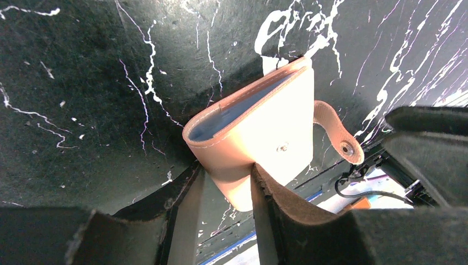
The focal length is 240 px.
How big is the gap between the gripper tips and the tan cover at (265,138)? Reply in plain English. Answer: My estimate: 1.3 inches.
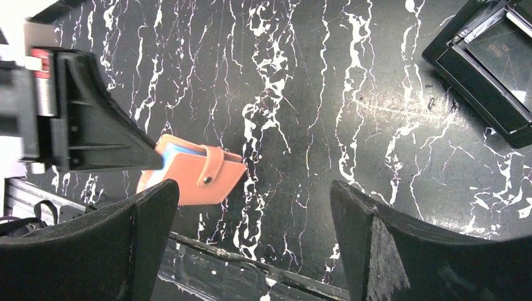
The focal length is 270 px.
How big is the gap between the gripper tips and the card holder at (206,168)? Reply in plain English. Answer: My estimate: 5.7 inches.
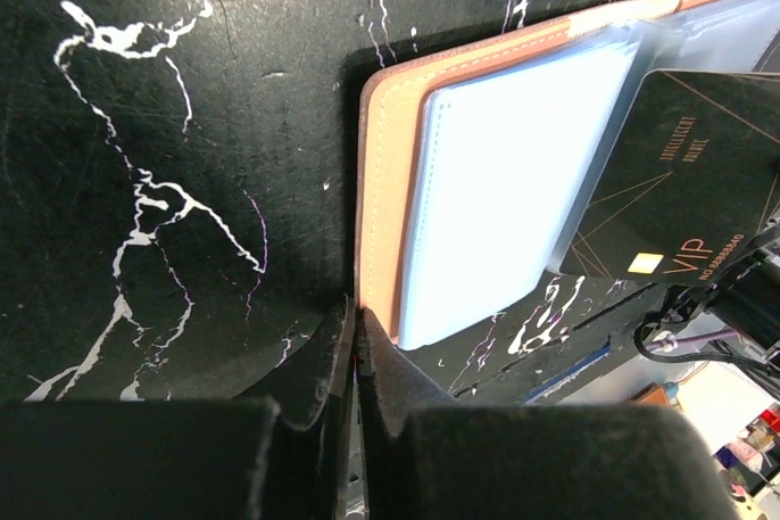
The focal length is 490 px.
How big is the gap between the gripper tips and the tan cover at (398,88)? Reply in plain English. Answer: My estimate: 2.9 inches.
